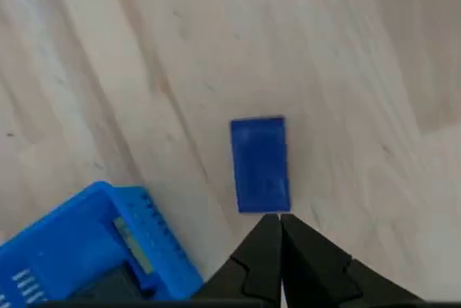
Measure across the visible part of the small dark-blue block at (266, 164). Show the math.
Actual size ≈ 3.2 cm
Edges: (234, 167), (286, 163)
Size in pixels = √((286 - 234)² + (167 - 163)²) = 52 px
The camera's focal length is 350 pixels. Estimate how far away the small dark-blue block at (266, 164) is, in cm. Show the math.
Distance from the camera = focal length × actual size / size in pixels = 350 × 3.2 / 52 = 21.5 cm
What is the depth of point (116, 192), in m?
0.20
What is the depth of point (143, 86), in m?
0.24
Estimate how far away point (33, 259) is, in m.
0.26
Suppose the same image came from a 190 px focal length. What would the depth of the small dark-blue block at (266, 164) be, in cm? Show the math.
Distance from the camera = focal length × actual size / size in pixels = 190 × 3.2 / 52 = 11.7 cm
